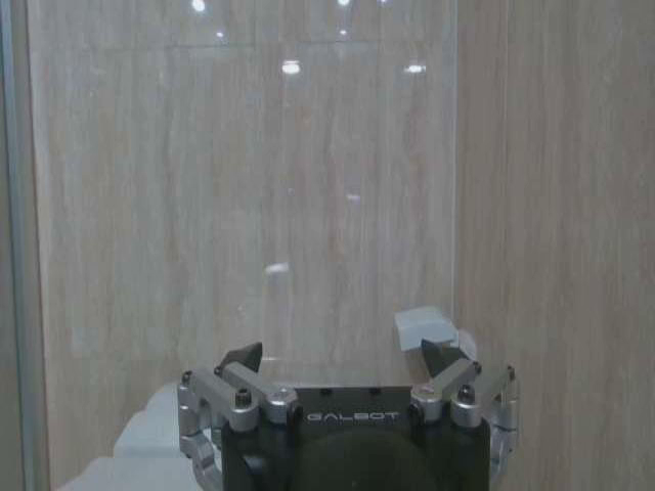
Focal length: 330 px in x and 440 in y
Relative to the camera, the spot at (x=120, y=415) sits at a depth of 31.2 in.
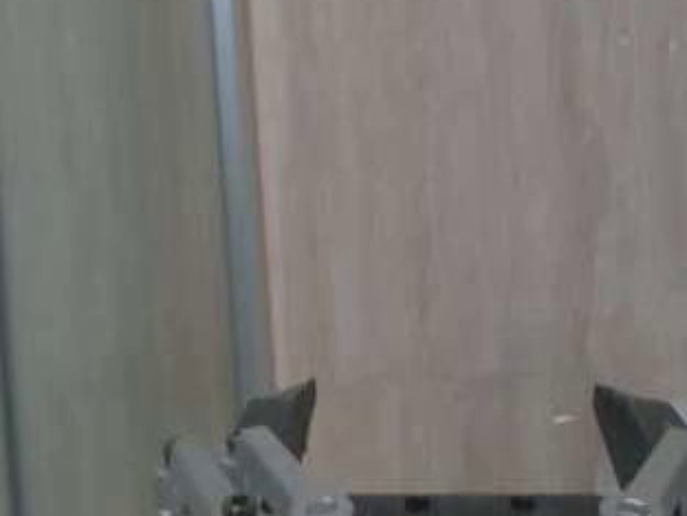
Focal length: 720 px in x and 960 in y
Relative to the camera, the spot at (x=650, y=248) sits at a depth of 28.6 in.
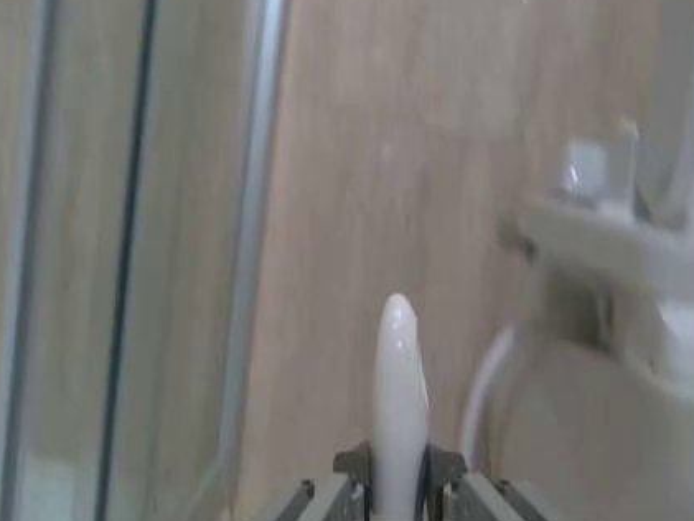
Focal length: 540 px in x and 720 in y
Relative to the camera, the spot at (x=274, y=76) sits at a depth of 29.0 in.
